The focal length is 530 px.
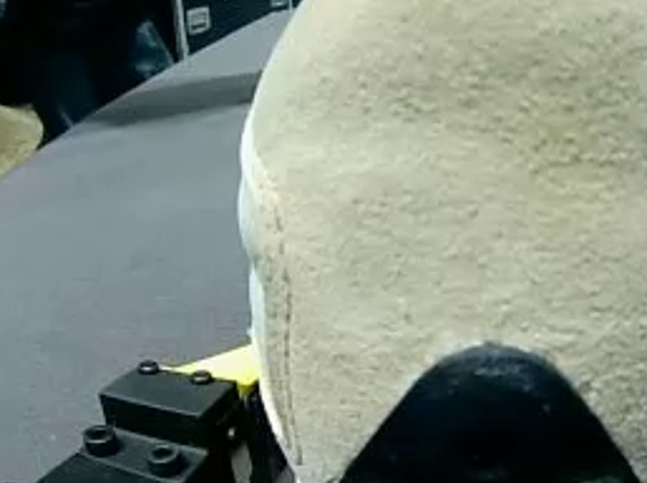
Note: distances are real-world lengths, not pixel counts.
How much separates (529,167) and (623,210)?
0.039 feet

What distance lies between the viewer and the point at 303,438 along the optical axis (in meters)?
0.073

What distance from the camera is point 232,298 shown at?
199mm

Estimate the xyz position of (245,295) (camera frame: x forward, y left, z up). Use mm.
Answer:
(200, 30, -20)

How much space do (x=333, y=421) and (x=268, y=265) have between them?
0.073ft

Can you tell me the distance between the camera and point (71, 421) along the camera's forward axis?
15.2 centimetres

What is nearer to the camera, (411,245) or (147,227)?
(411,245)

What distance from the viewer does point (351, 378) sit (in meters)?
0.067

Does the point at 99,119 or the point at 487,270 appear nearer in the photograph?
the point at 487,270

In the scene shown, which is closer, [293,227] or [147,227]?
[293,227]

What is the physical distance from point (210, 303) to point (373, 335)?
143 mm

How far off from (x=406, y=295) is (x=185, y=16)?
214.0 centimetres

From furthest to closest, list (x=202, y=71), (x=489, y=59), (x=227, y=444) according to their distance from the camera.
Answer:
(x=202, y=71), (x=227, y=444), (x=489, y=59)

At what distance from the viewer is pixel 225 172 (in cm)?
30.2

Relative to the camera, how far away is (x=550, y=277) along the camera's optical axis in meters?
0.056

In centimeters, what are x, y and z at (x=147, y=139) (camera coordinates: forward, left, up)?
(37.1, 13.1, 6.7)

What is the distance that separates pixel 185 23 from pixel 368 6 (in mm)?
2135

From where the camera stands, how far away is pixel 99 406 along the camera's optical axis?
0.158 meters

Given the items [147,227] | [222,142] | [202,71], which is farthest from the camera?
[202,71]

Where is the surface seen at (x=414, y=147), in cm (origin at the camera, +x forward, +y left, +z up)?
(6.0, -1.0, 1.1)

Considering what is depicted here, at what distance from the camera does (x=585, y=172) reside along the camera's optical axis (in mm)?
54

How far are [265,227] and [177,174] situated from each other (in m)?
0.252

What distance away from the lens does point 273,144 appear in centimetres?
7.0
